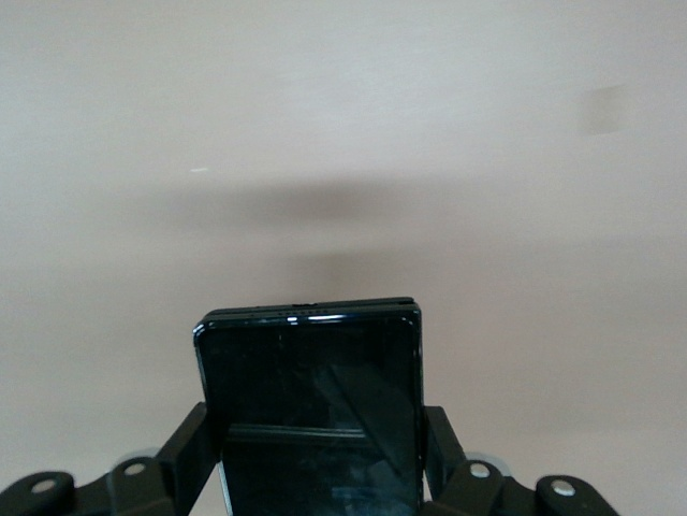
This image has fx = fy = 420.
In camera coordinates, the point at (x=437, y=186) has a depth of 29.2 cm.
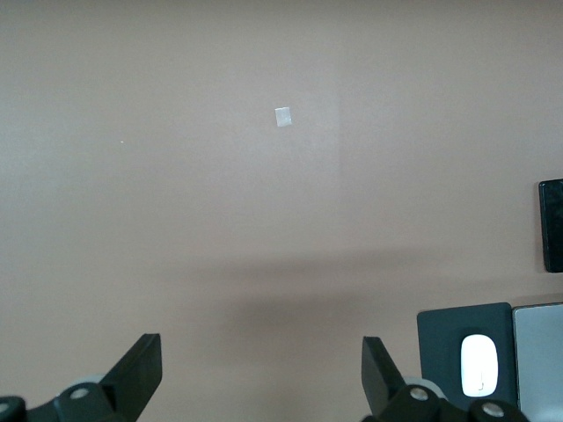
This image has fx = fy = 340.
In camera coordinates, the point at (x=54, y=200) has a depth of 59.8 cm.
